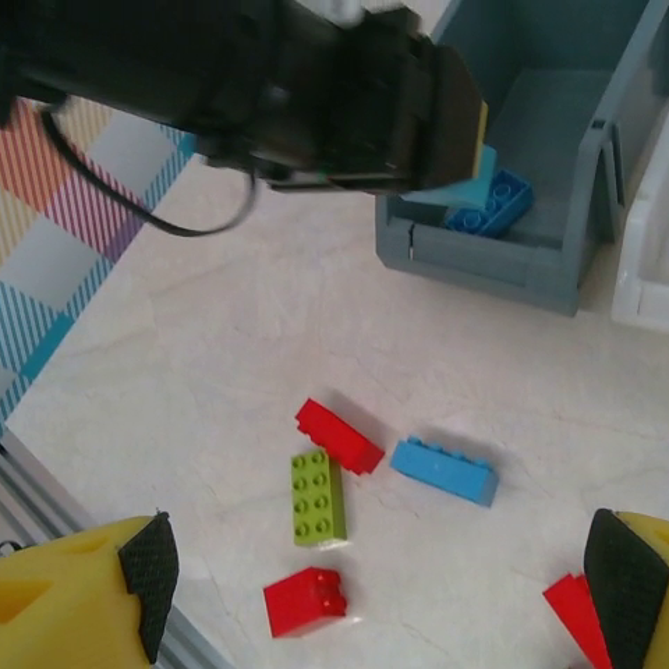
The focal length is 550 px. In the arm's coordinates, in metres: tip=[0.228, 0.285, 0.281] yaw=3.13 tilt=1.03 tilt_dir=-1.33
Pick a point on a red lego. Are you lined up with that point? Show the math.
Red lego: pixel (339, 435)
Where the gripper would land, going straight down: (557, 611)
Offset right in the image ~ -0.130 m
Offset up in the image ~ 0.116 m
Image right, in the arm's axes = (cos(yaw), sin(yaw)) = (cos(3.13), sin(3.13)) = (-1.000, 0.012)
Image up, in the arm's axes = (-sin(yaw), cos(yaw)) = (-0.012, -1.000)
Move = offset right * image right + offset up * image up = -0.130 * (-1.000, 0.012) + 0.116 * (-0.012, -1.000) = (0.129, -0.118) m
Goal = tip + move = (0.228, 0.285) + (0.129, -0.118) = (0.357, 0.167) m
Length of the move = sqrt(0.129**2 + (-0.118)**2) = 0.175 m
Lined up (within 0.02 m)? 0.175 >= 0.02, so no
